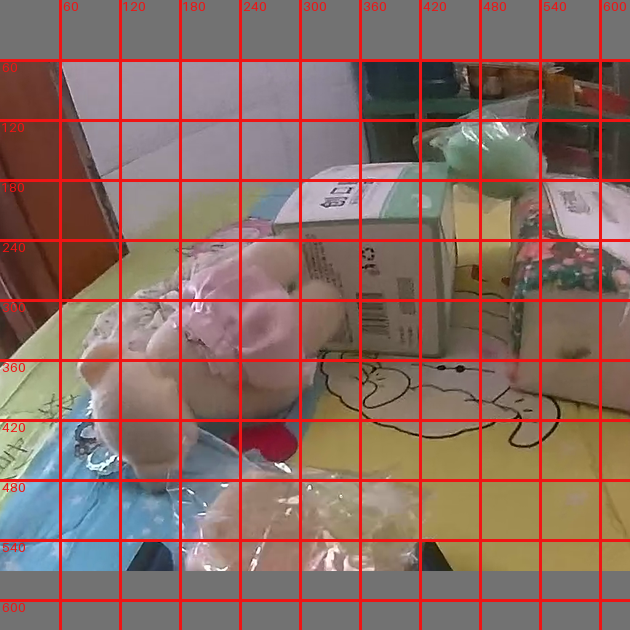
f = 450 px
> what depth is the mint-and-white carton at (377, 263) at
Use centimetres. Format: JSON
{"estimate_cm": 17.1}
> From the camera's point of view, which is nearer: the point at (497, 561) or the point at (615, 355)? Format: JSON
{"estimate": "point at (497, 561)"}
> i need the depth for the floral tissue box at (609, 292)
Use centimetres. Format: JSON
{"estimate_cm": 12.6}
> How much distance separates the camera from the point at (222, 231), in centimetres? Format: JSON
{"estimate_cm": 38.4}
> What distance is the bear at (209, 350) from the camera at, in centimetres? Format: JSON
{"estimate_cm": 15.2}
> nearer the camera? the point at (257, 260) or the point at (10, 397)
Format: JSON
{"estimate": "point at (257, 260)"}
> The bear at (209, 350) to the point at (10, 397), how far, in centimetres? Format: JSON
{"estimate_cm": 17.2}
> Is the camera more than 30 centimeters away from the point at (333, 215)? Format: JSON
{"estimate": false}
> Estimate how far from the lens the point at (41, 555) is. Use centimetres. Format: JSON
{"estimate_cm": 12.8}
